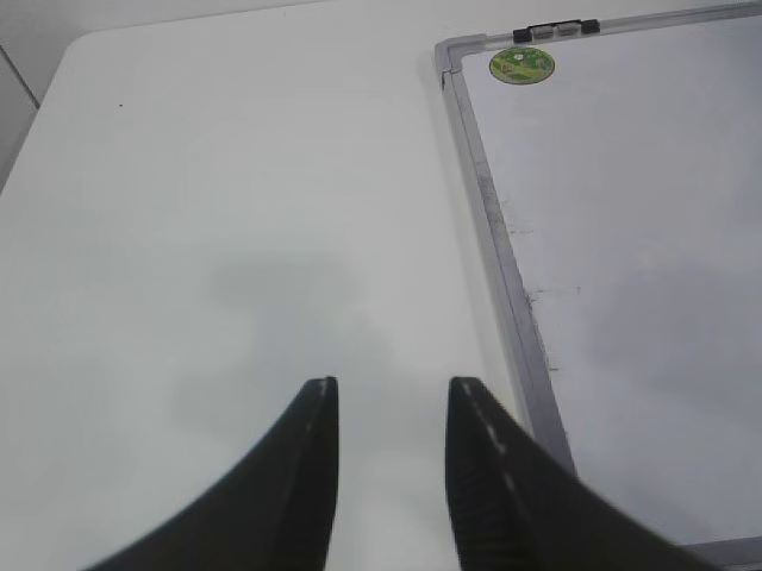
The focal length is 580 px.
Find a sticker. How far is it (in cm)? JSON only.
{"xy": [519, 66], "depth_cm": 53.9}
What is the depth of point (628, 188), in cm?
43.7
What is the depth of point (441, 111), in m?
0.52
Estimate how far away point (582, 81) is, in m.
0.52
